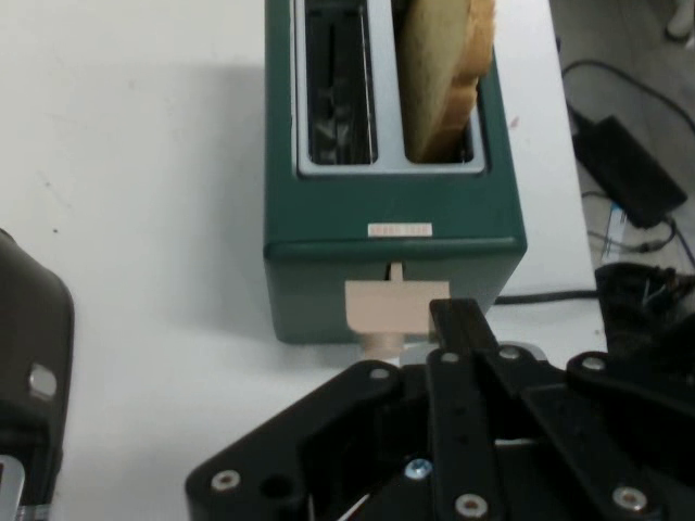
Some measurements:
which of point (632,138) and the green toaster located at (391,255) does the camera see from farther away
Point (632,138) is more distant.
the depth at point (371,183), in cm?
The camera is 31.5 cm from point (371,183).
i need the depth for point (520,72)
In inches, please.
Estimated at 21.6 in.
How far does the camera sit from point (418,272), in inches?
The camera is 12.7 in from point (418,272).
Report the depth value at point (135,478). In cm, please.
Close to 40.9 cm.
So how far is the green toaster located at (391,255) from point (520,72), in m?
That's roughly 0.311 m.
